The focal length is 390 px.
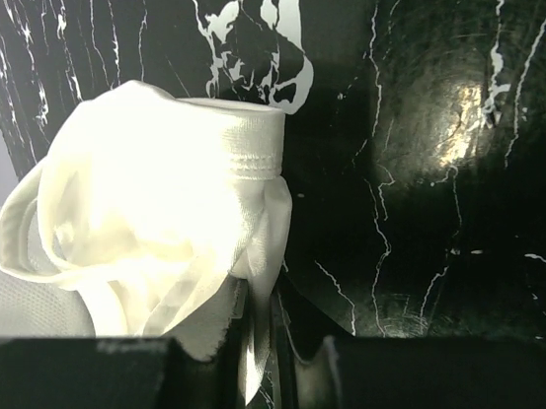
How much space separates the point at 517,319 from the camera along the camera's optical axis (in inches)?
3.79

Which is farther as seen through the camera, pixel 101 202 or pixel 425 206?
pixel 101 202

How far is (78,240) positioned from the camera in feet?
0.574

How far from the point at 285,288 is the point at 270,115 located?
0.162 ft

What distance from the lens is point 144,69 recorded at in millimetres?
187

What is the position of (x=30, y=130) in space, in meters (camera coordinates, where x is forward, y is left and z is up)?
(0.401, 0.256, 0.078)

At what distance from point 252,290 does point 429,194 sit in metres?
0.059

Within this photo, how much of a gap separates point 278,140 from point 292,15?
3.7cm

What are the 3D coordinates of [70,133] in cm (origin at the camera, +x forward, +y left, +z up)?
(15.3, 8.1, 2.8)

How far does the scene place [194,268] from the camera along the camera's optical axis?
0.150m

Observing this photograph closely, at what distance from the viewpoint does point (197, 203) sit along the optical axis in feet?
0.439

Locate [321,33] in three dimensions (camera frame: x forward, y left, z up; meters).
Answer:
(0.110, -0.014, 0.048)

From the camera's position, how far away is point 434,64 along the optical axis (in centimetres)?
9.1

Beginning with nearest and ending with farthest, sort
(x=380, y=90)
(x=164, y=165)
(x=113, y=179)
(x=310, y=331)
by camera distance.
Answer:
(x=310, y=331) < (x=380, y=90) < (x=164, y=165) < (x=113, y=179)

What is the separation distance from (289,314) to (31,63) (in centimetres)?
33.8

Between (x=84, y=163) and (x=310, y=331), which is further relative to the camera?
(x=84, y=163)

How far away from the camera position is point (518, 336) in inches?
3.84

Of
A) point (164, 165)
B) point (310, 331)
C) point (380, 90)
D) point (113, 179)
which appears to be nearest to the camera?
point (310, 331)

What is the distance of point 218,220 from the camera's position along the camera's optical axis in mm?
128

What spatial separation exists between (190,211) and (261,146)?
43 millimetres

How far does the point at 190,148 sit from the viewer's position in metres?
0.123

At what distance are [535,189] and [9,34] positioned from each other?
1.339ft

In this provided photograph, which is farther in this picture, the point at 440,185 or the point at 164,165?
the point at 164,165
